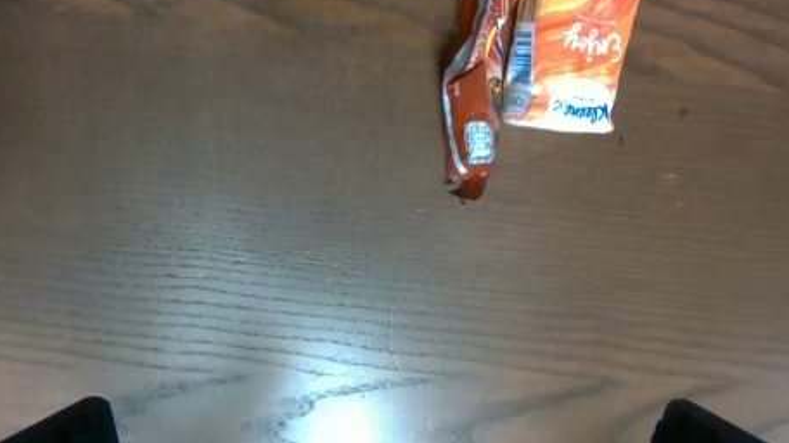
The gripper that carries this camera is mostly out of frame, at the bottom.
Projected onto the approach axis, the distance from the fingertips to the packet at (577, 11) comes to 20 centimetres.
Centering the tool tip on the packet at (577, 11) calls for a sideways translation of 9 centimetres right.
